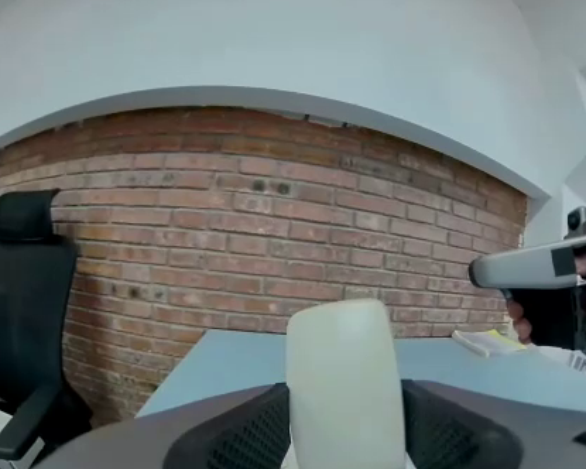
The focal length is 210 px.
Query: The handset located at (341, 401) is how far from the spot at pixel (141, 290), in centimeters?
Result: Somewhere around 77.0 centimeters.
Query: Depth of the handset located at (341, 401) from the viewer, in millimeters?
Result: Somewhere near 65 millimeters.
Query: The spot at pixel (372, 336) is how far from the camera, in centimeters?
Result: Roughly 7.5 centimeters.
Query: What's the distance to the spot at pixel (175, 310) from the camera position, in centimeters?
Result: I'd say 62.9 centimeters.
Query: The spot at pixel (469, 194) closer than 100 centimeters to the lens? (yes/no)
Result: yes
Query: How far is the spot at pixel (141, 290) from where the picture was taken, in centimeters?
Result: About 63.3 centimeters from the camera.
